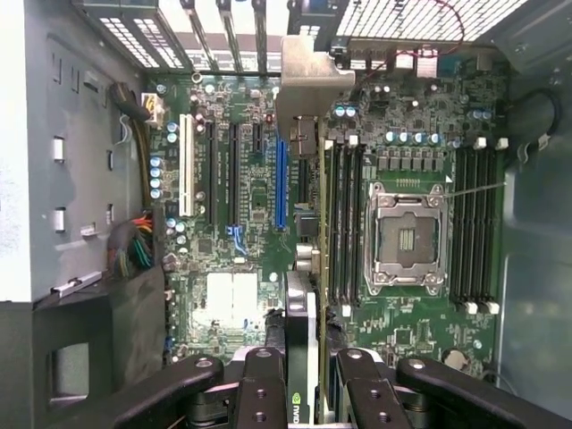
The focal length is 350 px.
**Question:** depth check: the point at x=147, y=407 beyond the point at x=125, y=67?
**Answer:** No

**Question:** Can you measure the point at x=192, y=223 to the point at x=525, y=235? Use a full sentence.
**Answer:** A straight line from the point at x=192, y=223 to the point at x=525, y=235 would be 0.289 meters long.

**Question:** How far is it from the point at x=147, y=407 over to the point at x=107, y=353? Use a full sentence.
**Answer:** The point at x=107, y=353 lies at a distance from the point at x=147, y=407 of about 0.142 meters.

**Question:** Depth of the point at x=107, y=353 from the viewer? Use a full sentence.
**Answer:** Measured from the camera, the point at x=107, y=353 is 0.197 meters away.

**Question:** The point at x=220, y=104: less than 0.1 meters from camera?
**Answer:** No

